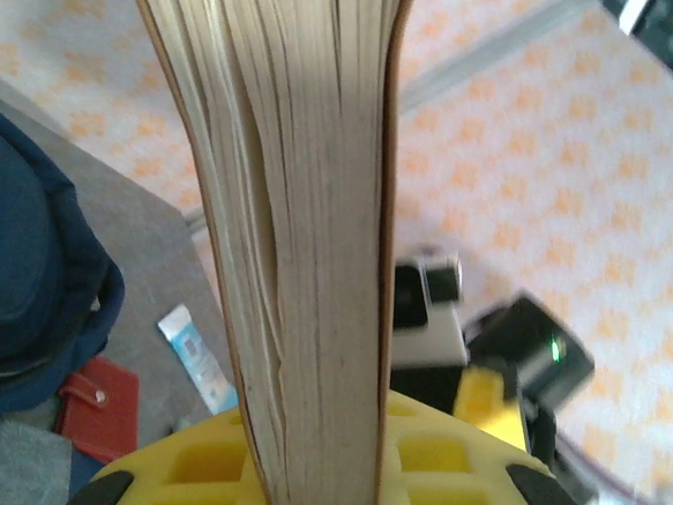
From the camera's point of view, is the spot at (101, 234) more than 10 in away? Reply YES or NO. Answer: YES
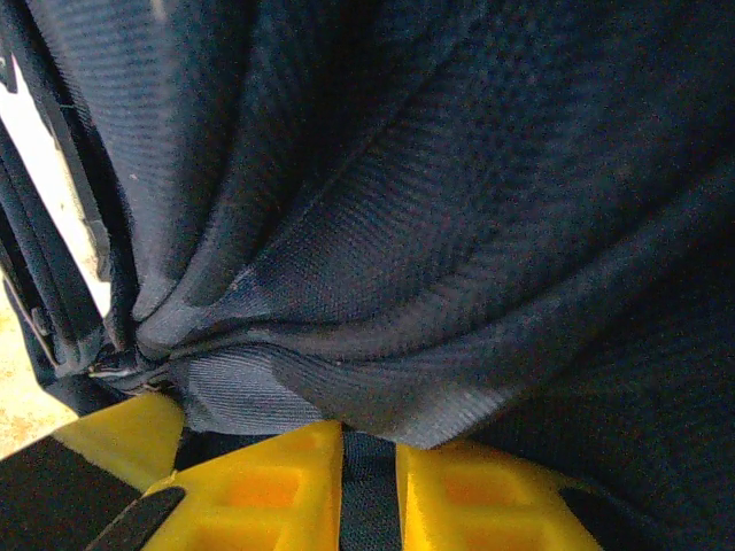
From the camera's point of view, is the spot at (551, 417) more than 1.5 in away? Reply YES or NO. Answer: YES
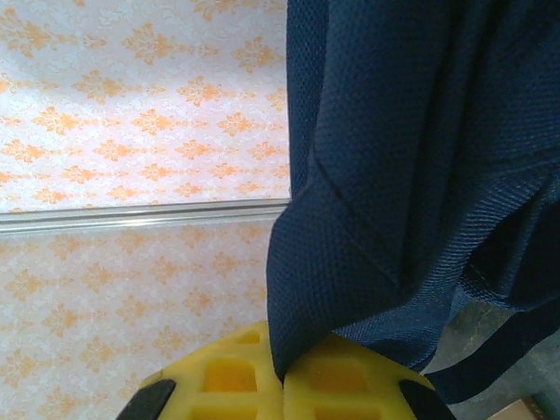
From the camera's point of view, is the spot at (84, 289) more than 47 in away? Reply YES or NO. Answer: NO
